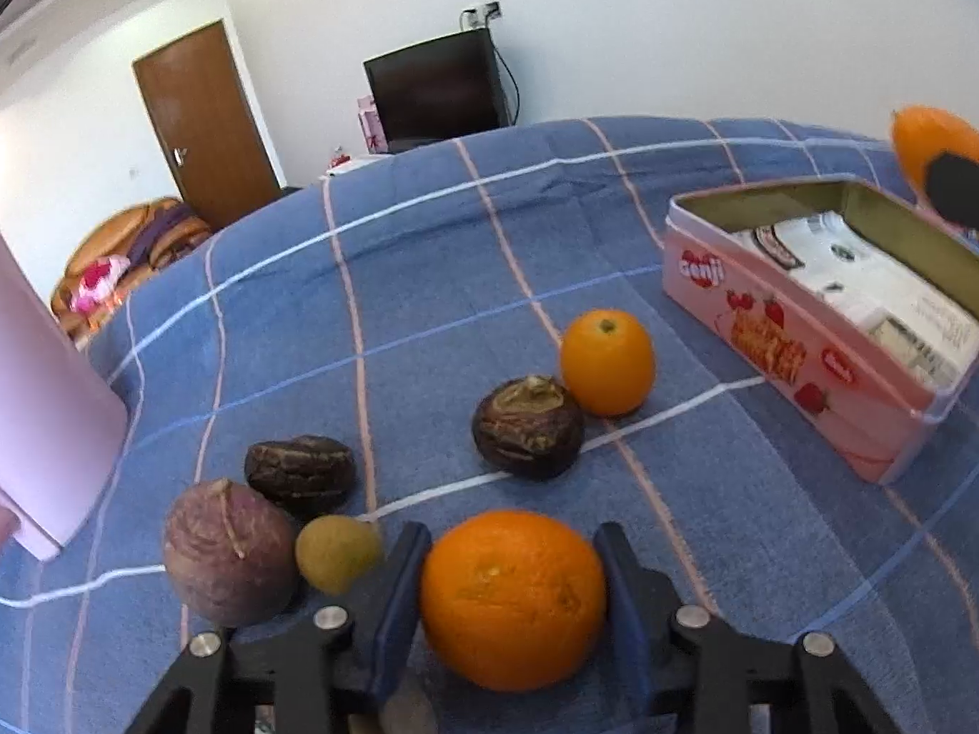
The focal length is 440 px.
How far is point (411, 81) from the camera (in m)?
1.293
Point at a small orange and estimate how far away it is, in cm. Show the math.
Pixel: (604, 352)
Endpoints: (607, 309), (607, 417)
Apparent size = 417 - 309 = 108 px
Actual size ≈ 3.7 cm
Distance from the camera = focal length * actual size / apparent size = 440 * 3.7 / 108 = 15.1 cm
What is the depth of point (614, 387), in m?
0.143
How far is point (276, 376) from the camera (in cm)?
20.6
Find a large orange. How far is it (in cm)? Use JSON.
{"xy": [514, 588], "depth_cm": 8.6}
